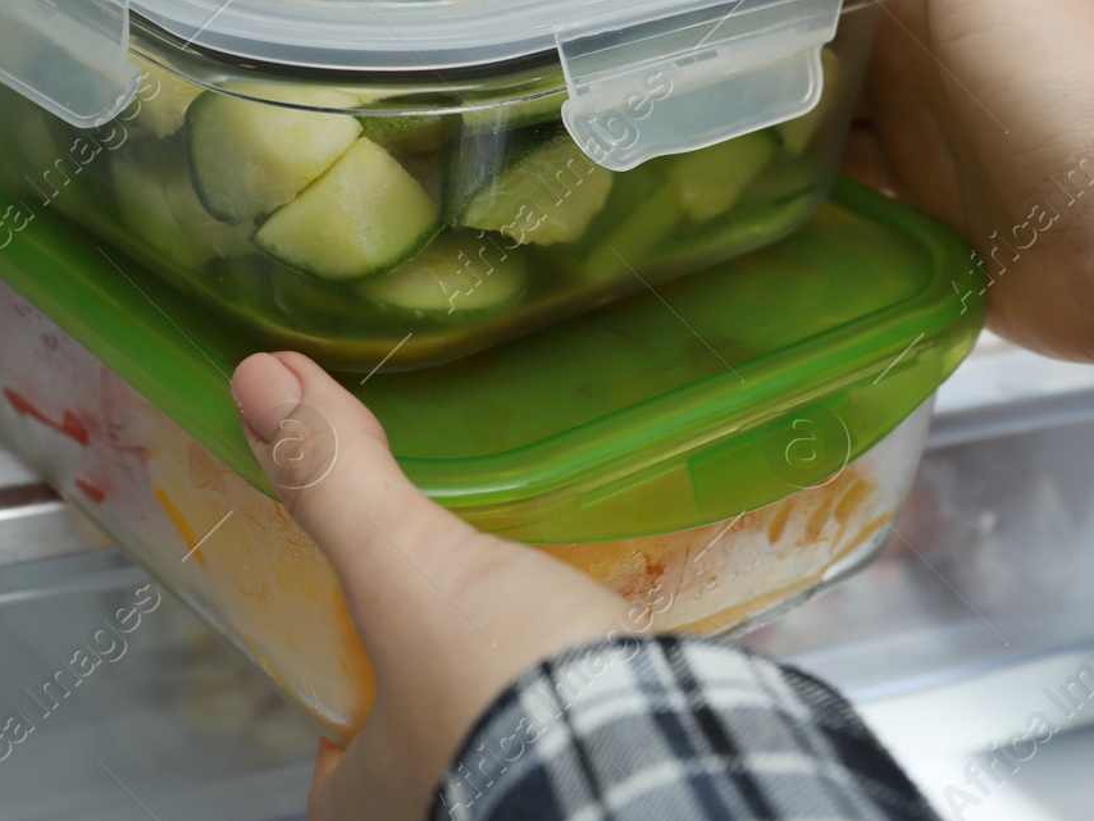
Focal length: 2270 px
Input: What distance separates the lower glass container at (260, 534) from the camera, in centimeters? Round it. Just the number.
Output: 42
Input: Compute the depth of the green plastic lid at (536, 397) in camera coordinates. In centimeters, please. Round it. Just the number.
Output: 43
